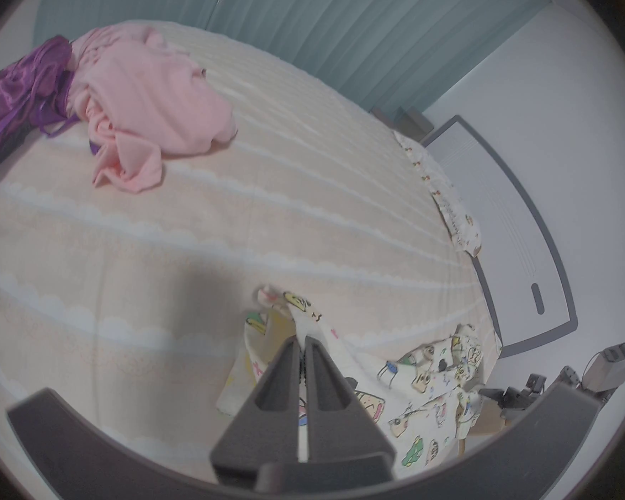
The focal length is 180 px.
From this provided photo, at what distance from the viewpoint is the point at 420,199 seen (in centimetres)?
59.5

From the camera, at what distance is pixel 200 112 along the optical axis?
0.133m

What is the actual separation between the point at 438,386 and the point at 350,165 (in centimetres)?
40.6

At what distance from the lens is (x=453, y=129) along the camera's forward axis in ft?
3.242

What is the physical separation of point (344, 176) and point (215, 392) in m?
0.347

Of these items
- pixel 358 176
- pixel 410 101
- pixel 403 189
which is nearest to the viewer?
pixel 358 176

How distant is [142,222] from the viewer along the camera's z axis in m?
0.112

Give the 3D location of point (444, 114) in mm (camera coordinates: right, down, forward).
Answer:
(1059, -1046, 1050)

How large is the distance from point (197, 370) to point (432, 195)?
948mm

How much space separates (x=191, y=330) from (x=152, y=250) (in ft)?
0.221

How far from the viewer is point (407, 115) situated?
48.39 inches

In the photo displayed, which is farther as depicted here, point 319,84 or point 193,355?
point 319,84

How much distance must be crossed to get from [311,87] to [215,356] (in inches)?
33.01

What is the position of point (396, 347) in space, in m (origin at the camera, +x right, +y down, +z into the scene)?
(0.112, 0.129, 0.217)

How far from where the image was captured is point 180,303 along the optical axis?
0.111 meters

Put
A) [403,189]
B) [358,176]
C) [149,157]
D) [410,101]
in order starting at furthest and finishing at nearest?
[410,101], [403,189], [358,176], [149,157]

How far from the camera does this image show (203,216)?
5.78 inches

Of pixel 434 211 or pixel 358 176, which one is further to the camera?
pixel 434 211

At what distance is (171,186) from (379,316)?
27.1cm

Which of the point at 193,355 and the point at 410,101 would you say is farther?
the point at 410,101

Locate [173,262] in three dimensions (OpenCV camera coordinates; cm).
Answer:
(-10.5, 1.0, 11.9)

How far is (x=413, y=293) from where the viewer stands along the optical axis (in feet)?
0.960

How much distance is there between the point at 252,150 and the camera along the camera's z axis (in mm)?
217
